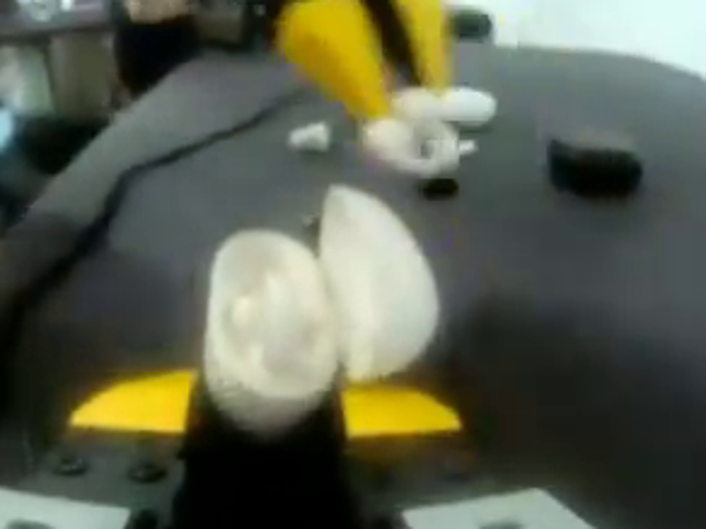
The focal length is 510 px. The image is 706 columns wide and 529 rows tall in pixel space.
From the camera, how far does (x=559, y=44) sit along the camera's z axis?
981 mm

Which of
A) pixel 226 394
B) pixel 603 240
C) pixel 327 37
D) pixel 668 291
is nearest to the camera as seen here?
pixel 226 394

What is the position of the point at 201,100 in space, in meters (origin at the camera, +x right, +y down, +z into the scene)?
(-0.132, -0.143, 0.419)

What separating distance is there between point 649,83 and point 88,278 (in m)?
0.607

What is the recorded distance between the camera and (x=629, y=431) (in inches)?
4.72

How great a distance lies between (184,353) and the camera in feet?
0.483

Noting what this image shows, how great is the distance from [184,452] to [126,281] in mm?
116

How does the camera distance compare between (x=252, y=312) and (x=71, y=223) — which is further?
(x=71, y=223)

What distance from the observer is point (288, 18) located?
147 millimetres

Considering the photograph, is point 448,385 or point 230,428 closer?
point 230,428

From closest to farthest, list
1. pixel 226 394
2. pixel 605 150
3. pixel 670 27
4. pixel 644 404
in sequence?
1. pixel 226 394
2. pixel 644 404
3. pixel 605 150
4. pixel 670 27

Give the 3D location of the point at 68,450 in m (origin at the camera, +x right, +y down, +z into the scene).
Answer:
(-0.045, 0.034, 0.072)

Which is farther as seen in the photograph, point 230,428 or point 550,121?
point 550,121

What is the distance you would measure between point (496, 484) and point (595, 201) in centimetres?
20.3

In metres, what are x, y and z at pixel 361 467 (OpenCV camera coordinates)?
(0.002, 0.034, 0.080)

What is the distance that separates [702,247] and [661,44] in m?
0.652

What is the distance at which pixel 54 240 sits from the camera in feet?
0.654

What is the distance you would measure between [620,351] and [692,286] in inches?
2.31

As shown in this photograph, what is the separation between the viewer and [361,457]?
8.2 cm

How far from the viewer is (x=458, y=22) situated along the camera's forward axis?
1293 mm

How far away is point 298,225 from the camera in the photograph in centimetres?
21.9

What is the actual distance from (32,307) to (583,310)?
0.192m

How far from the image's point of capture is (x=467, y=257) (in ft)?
0.656
